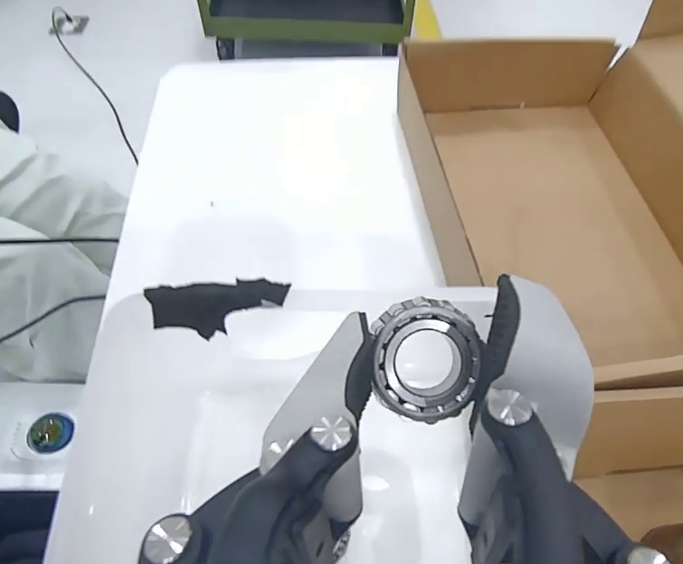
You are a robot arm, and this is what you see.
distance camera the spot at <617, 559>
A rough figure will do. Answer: Maybe 6 centimeters.
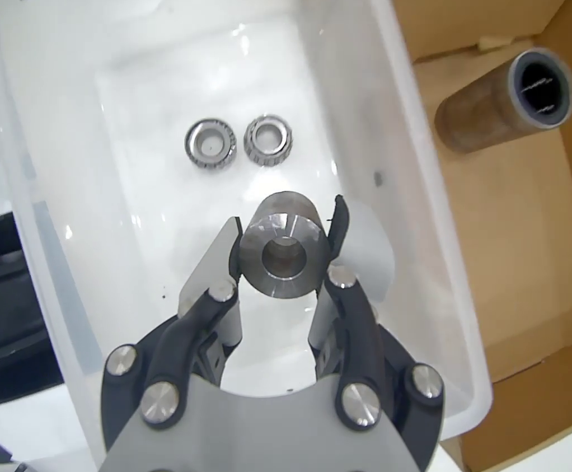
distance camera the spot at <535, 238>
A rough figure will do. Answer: Maybe 23 centimeters.
